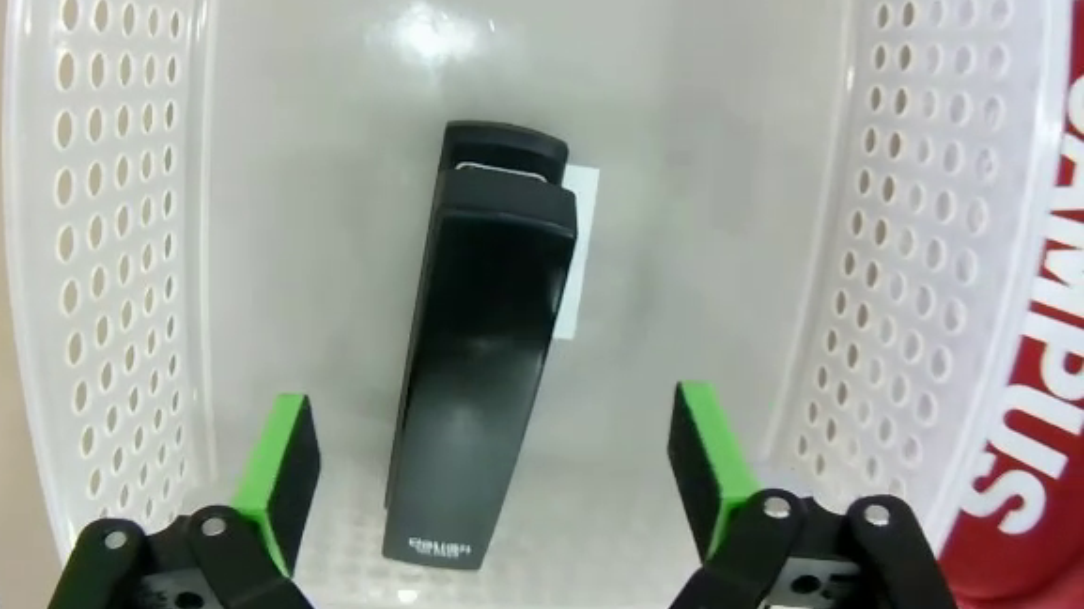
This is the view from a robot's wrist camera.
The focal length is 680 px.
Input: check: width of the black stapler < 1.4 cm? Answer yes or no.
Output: No.
